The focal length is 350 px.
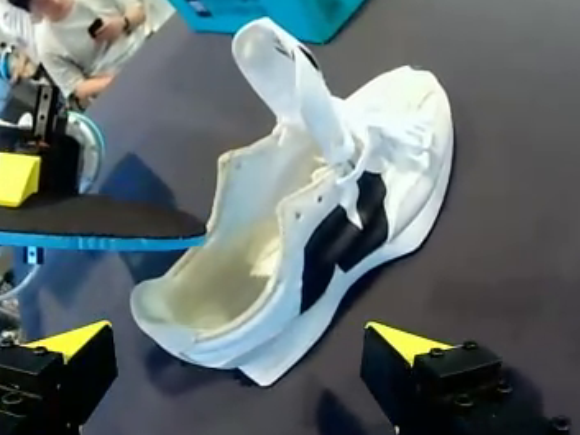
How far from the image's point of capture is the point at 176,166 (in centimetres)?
43.0

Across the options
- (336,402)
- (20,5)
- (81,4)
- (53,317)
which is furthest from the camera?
(81,4)

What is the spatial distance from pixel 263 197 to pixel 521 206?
196 millimetres

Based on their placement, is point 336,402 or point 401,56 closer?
point 336,402

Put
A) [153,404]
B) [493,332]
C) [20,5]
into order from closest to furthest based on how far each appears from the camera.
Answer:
[493,332]
[153,404]
[20,5]

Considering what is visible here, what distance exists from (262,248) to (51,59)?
1504 millimetres

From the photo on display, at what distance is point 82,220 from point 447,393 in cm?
14.4

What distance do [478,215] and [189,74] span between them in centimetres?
49.5

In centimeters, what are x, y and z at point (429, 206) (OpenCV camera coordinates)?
(10.2, -0.8, 23.8)

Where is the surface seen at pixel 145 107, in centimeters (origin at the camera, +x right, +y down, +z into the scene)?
(-25.5, -19.8, 55.8)

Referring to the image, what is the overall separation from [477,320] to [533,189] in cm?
11.0

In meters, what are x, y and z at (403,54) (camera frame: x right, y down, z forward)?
(0.130, -0.175, 0.338)

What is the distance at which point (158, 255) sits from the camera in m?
0.37

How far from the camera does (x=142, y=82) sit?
24.45 inches

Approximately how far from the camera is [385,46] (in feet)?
1.17

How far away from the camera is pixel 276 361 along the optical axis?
0.24m

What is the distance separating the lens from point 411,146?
213mm

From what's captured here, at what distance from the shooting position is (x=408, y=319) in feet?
0.76

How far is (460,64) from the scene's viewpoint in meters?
0.30

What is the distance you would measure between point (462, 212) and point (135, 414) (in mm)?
354

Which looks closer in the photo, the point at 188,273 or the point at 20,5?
the point at 188,273

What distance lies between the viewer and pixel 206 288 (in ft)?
0.75

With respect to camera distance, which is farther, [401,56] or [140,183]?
[140,183]
